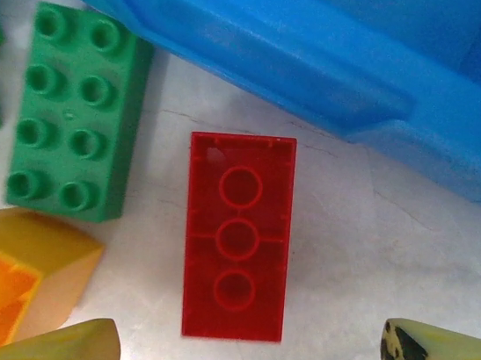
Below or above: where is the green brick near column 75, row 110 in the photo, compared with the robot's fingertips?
above
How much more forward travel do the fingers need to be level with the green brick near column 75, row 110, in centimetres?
4.1
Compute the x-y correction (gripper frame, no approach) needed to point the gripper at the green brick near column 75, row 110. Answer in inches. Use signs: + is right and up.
[-2.1, 2.1]
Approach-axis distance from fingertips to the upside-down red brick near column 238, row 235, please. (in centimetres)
2.4
